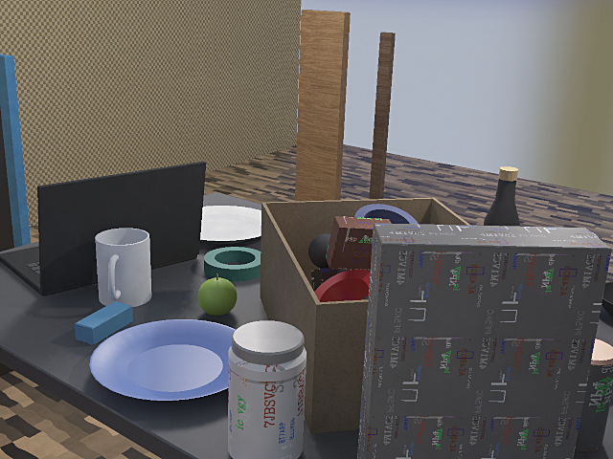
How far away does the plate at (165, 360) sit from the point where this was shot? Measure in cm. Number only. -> 101.3
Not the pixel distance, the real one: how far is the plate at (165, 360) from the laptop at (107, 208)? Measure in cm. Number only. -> 32.9
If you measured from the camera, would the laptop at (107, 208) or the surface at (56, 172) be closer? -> laptop at (107, 208)
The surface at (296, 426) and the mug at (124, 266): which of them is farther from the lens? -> mug at (124, 266)
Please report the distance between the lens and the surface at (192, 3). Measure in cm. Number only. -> 501.3
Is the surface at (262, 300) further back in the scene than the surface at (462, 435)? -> Yes.
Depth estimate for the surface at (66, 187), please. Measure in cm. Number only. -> 115.1
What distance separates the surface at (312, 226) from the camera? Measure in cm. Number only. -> 120.7
